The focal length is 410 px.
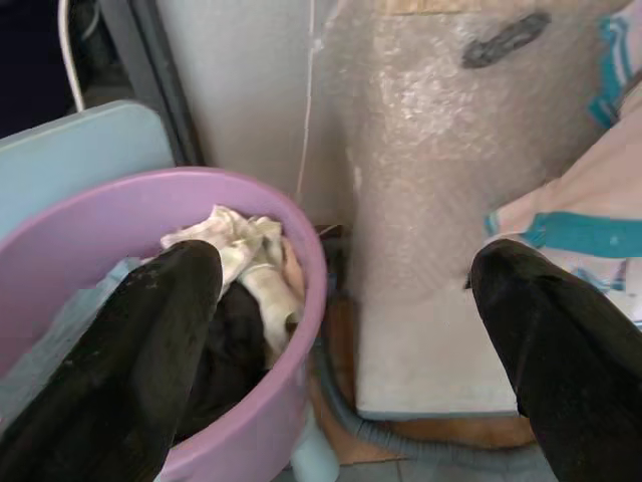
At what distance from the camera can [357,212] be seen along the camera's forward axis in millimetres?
458

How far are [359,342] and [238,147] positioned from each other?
1.824ft

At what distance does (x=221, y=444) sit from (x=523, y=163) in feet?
0.987

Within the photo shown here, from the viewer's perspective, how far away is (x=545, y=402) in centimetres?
7.3

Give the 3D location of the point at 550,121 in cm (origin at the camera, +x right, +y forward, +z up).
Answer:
(17.1, 30.6, 9.0)

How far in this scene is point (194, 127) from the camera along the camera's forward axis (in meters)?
0.883

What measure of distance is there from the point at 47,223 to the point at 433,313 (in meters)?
0.426

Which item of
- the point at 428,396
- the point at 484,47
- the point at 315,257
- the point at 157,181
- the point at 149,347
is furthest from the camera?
the point at 428,396

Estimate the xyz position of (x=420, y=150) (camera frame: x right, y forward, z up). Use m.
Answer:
(0.081, 0.341, 0.075)

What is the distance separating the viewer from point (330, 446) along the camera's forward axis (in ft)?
2.500

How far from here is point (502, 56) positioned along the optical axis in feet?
0.935

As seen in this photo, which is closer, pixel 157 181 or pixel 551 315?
pixel 551 315

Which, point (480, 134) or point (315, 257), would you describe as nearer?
point (480, 134)

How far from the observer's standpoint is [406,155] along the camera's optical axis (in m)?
0.350

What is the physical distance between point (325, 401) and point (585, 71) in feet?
2.314

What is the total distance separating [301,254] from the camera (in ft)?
1.342

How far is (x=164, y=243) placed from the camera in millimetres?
486

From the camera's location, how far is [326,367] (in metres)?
0.796

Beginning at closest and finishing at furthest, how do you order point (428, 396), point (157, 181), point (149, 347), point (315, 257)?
1. point (149, 347)
2. point (315, 257)
3. point (157, 181)
4. point (428, 396)

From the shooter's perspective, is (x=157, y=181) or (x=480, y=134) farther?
(x=157, y=181)

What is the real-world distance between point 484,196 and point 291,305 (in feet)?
0.643

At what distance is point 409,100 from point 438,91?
24 mm

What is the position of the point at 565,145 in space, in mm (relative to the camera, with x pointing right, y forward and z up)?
(188, 316, 74)
